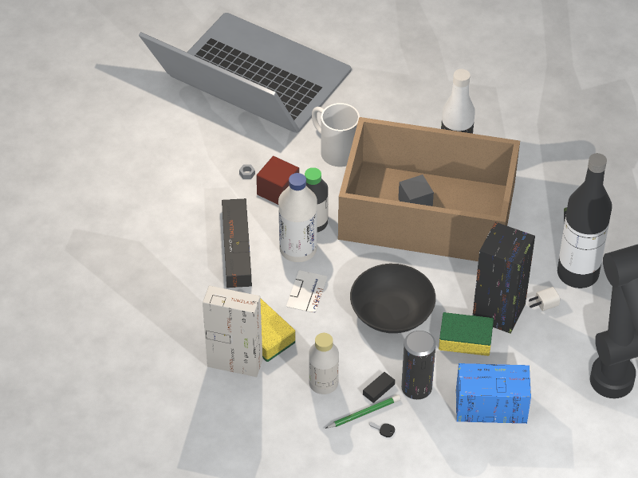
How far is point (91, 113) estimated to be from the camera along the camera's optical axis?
357.5cm

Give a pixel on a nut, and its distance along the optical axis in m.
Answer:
(246, 169), 3.475 m

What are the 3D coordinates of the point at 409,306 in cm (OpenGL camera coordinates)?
(16.1, -12.0, -326.8)

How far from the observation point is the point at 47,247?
3359 millimetres

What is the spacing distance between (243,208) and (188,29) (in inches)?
20.63

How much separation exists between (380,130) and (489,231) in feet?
0.984

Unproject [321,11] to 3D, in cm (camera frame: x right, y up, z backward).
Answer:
(0.6, 46.6, -376.1)

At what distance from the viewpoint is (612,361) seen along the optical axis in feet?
10.042

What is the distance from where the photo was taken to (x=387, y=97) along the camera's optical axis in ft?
11.825

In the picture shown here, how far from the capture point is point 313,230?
329.2cm

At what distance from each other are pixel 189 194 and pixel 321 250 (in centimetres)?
28.2

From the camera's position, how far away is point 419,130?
11.105 ft

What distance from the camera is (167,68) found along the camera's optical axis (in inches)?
141.54

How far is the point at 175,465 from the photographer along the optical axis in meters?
3.057

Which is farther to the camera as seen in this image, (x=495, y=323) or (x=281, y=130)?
(x=281, y=130)

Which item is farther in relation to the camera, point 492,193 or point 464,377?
point 492,193

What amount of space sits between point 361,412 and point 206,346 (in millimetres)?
287

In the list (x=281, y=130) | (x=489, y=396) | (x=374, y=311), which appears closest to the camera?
(x=489, y=396)

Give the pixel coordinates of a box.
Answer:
[233,331]
